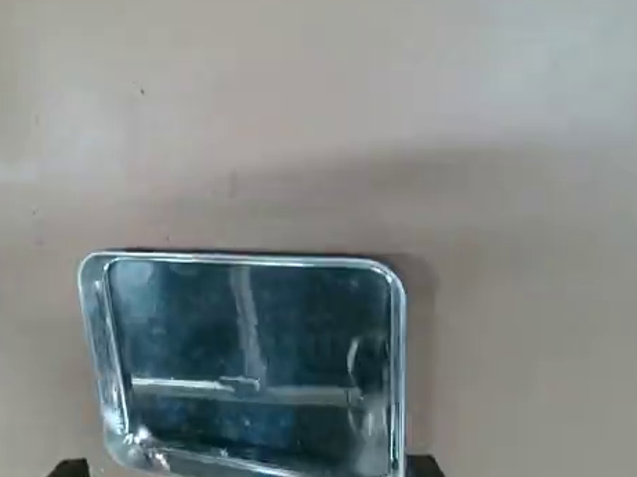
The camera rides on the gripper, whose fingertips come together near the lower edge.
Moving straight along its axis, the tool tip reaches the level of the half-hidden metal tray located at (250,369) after 27.1 cm.
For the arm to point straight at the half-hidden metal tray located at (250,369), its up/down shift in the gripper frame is 5.6 cm down.
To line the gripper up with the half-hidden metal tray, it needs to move 1.8 cm to the left.
